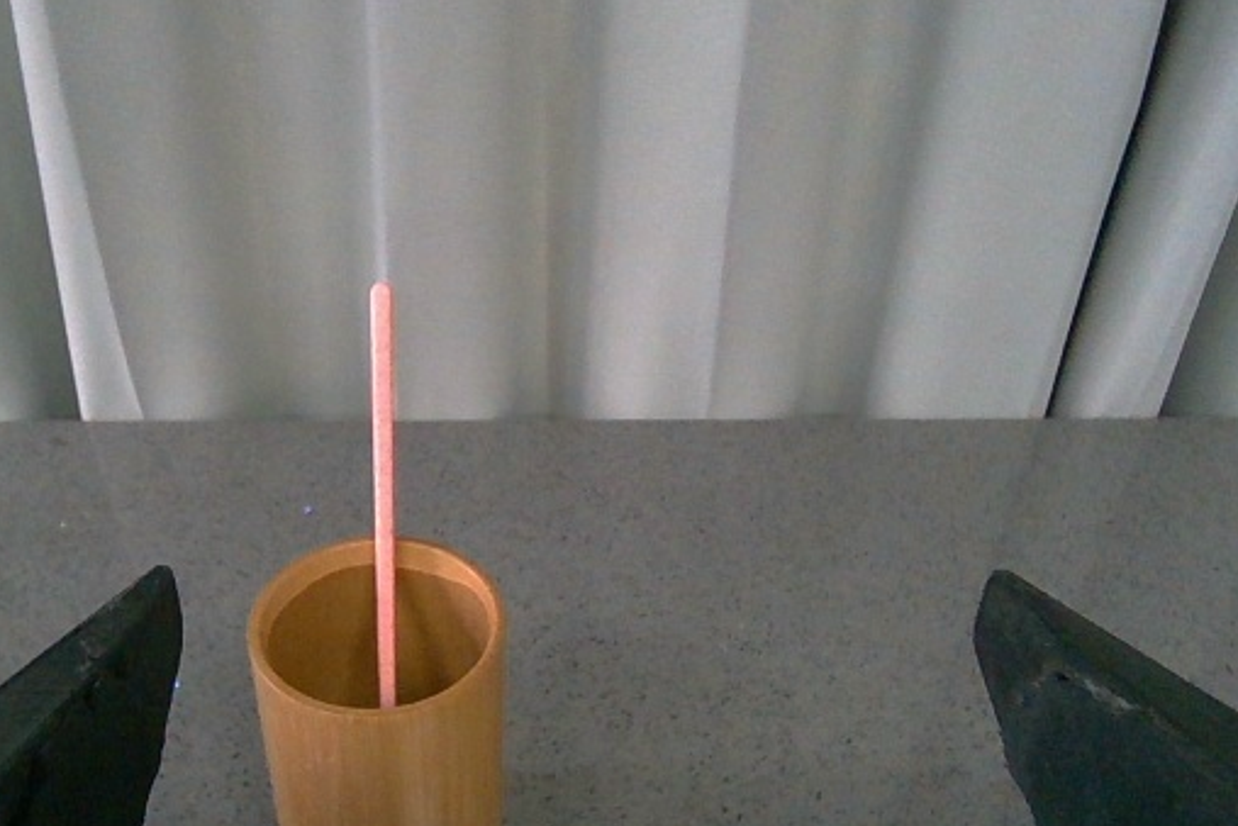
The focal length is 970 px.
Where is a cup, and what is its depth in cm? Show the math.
Location: (388, 797)
Edge pixels: (266, 744), (500, 744)
Span in pixels = 500 - 266 = 234 px
Actual span ~ 7.4 cm
Distance = focal length * actual span / span in pixels = 970 * 7.4 / 234 = 30.7 cm
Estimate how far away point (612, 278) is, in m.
0.618
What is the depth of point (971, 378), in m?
0.648
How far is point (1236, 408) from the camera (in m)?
0.652
